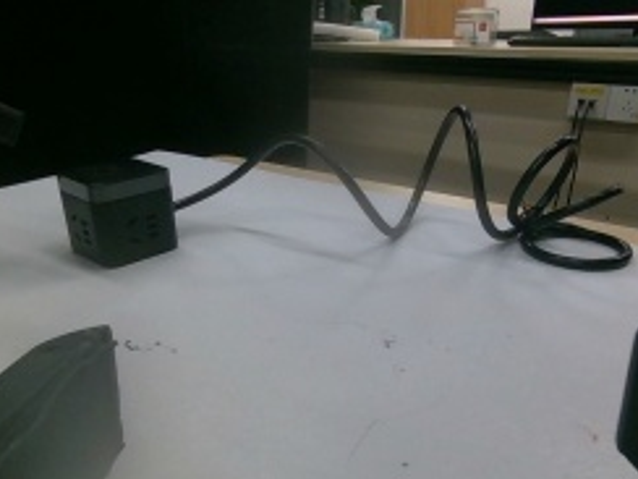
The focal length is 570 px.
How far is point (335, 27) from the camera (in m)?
1.630
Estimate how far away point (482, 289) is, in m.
0.343
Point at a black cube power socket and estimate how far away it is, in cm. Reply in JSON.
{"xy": [118, 200], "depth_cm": 36.1}
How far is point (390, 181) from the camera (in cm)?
174.0
